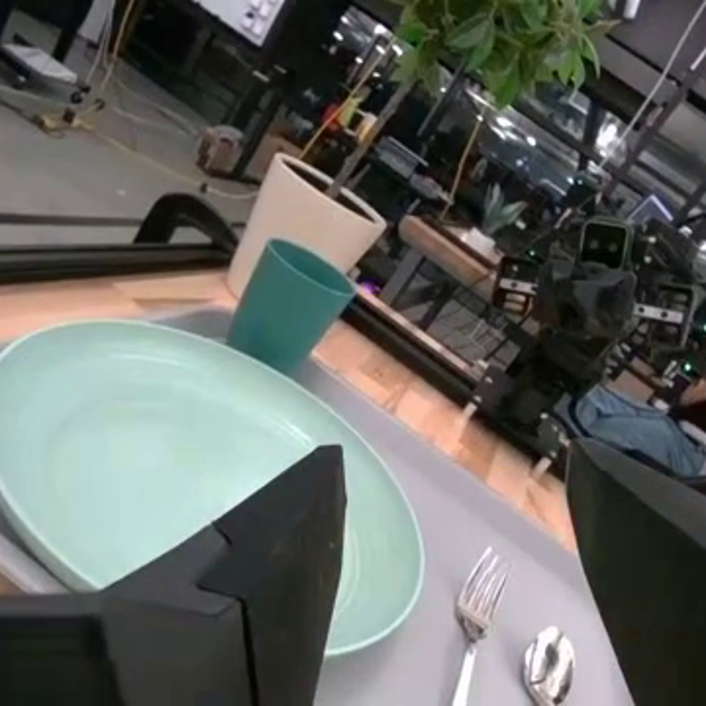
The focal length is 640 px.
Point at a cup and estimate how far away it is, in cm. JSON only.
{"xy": [297, 297], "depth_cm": 46.7}
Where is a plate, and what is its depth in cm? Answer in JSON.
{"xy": [144, 424], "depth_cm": 38.0}
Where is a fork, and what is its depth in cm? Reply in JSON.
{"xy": [489, 577], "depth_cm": 46.8}
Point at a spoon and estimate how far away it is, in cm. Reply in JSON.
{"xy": [550, 654], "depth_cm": 41.7}
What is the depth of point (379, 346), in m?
0.79
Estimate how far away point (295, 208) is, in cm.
59.5
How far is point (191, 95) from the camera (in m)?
4.69
